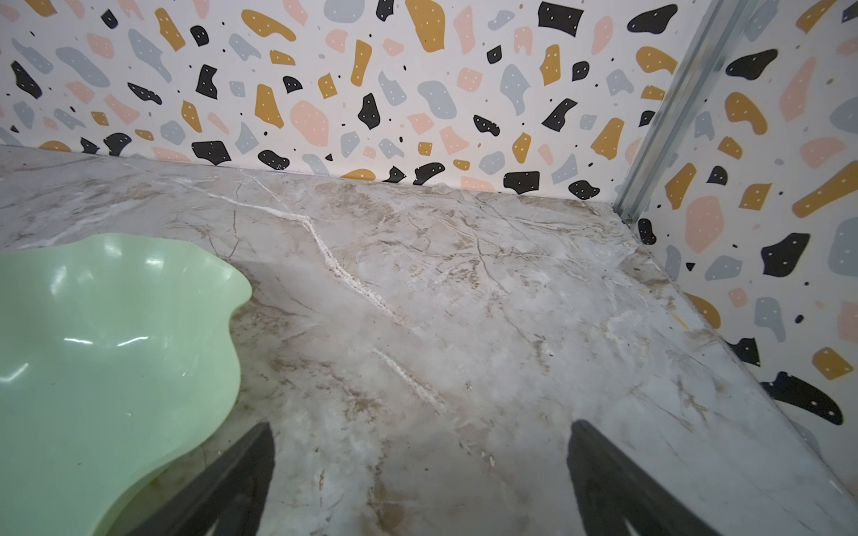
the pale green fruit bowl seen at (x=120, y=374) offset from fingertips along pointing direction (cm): 8.7
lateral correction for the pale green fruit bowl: left
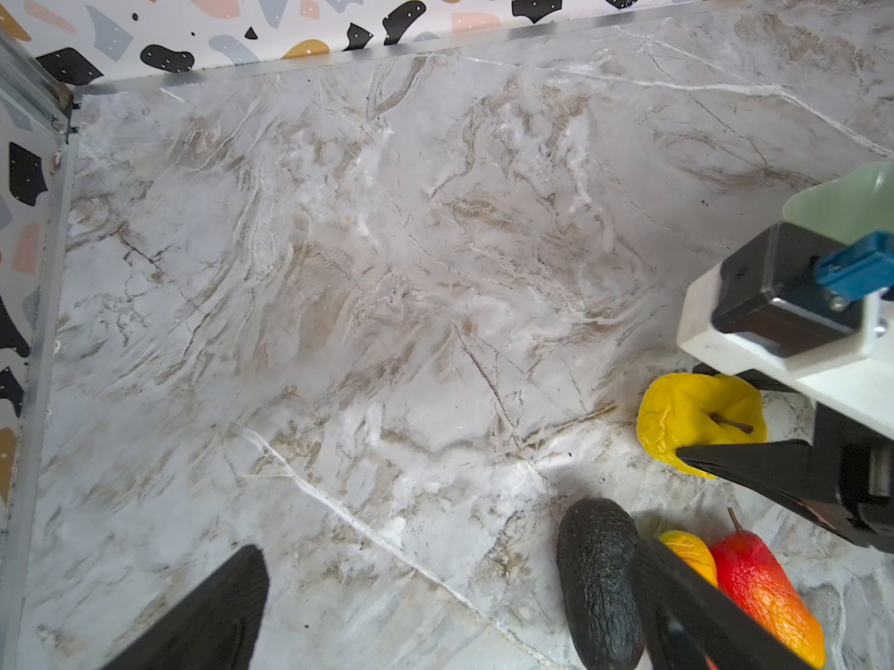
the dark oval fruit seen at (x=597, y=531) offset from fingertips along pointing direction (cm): 9.4
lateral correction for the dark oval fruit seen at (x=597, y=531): right
